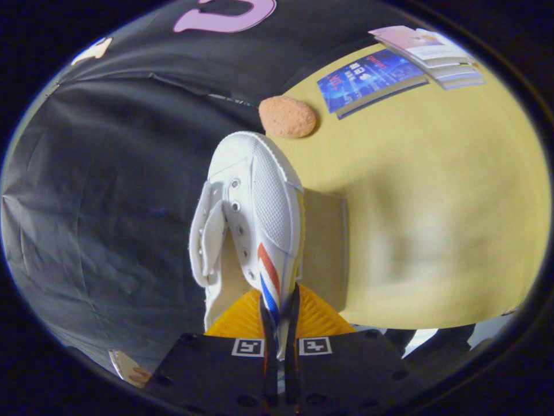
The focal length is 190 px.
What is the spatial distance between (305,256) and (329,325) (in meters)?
0.189

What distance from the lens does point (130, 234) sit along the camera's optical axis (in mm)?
447

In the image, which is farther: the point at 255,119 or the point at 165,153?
the point at 255,119

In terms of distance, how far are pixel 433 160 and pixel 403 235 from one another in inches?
6.28

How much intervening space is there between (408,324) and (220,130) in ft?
2.917

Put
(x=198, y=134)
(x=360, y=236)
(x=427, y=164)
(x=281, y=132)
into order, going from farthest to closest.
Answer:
(x=198, y=134)
(x=281, y=132)
(x=360, y=236)
(x=427, y=164)

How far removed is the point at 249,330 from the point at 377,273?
0.992 feet

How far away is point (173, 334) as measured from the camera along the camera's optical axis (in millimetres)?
445

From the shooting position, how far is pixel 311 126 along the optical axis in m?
0.426

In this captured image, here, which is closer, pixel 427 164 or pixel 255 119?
pixel 427 164

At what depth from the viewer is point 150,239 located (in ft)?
1.615

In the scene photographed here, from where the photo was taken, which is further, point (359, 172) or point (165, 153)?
point (165, 153)

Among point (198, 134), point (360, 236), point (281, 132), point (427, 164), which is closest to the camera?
point (427, 164)

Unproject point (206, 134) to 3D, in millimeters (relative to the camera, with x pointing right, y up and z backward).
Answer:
(-271, 326, -649)

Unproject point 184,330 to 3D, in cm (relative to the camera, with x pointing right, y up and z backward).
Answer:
(-33.4, -49.4, -47.8)

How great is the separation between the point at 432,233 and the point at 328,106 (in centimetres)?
38.4

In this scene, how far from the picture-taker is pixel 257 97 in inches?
28.26

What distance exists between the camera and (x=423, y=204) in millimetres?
242

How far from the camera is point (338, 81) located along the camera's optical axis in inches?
14.04

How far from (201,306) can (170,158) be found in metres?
0.602

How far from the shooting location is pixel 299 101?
423 mm

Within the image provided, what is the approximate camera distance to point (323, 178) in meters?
0.431

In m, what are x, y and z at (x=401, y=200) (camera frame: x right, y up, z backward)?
(0.215, 0.017, -0.277)
